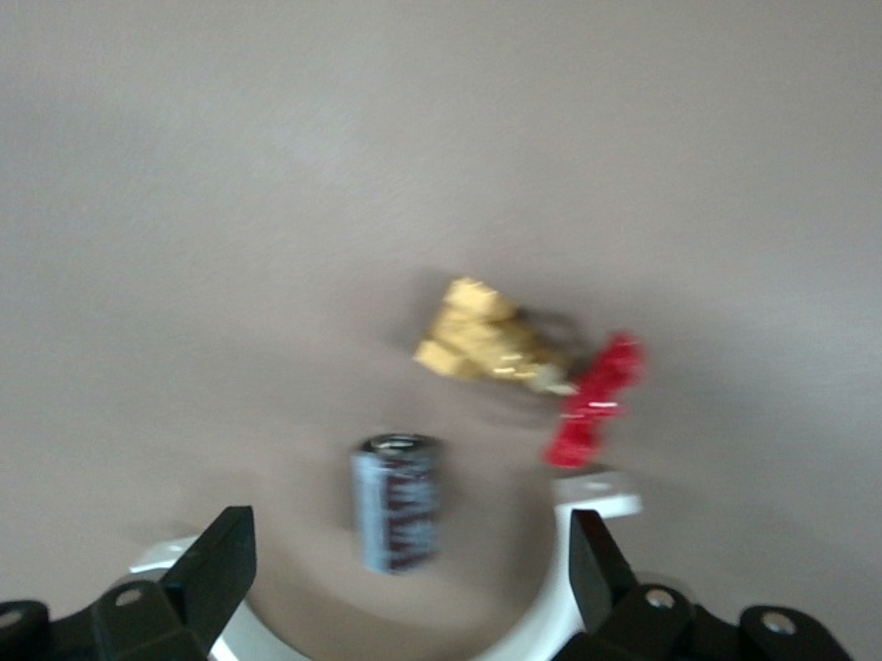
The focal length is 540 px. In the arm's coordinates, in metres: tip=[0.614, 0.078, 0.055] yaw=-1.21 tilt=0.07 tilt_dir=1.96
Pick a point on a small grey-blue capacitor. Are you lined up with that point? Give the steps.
Small grey-blue capacitor: pixel (400, 503)
Where the gripper would land: (426, 486)
Error right in the picture ≈ -0.010 m
Error up in the picture ≈ -0.005 m
Picture right, in the arm's axes = (cos(yaw), sin(yaw)) = (cos(-1.21), sin(-1.21)) = (0.353, -0.936)
Picture up, in the arm's axes = (-sin(yaw), cos(yaw)) = (0.936, 0.353)
Move = error right · picture right + error up · picture up = -0.010 · (0.353, -0.936) + (-0.005) · (0.936, 0.353) = (-0.008, 0.008) m
Goal = tip + move = (0.614, 0.078) + (-0.008, 0.008) = (0.606, 0.086) m
Length of the move = √((-0.008)² + 0.008²) = 0.011 m
Lined up (within 0.02 m)? 0.011 < 0.02, so yes
